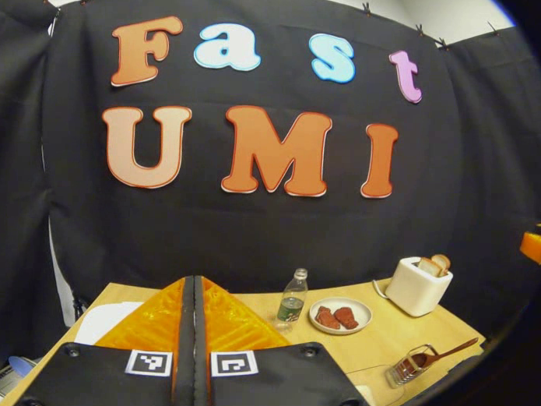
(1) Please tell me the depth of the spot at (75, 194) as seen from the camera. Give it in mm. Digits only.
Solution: 727
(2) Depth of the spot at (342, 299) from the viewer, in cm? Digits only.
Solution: 74.6
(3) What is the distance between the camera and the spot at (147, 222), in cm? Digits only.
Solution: 78.9
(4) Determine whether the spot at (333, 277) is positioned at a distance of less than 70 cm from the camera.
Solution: No
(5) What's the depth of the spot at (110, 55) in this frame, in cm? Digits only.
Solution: 63.4
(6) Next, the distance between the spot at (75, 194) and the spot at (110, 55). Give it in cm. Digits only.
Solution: 64.3
